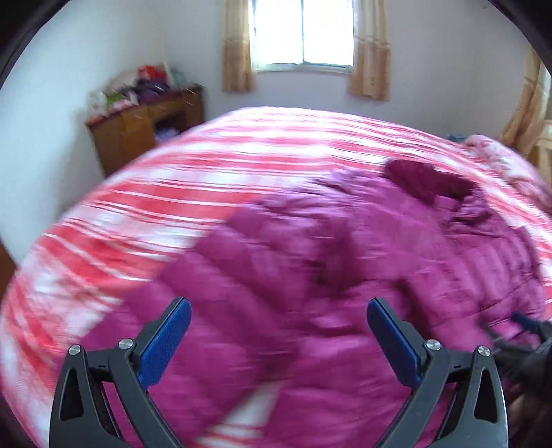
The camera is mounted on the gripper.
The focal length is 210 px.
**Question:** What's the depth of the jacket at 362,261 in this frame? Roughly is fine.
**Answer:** Close to 0.17 m.

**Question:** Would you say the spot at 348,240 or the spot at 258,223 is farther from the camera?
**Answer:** The spot at 258,223 is the farther one.

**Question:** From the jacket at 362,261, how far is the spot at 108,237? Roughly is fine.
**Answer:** ~0.35 m

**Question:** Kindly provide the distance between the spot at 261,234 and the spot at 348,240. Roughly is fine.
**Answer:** I'd say 0.09 m.

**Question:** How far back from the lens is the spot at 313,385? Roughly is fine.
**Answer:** Approximately 0.11 m.

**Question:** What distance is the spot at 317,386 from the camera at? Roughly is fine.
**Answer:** Depth: 0.11 m.

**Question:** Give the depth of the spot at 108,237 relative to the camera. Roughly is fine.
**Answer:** 0.25 m from the camera.

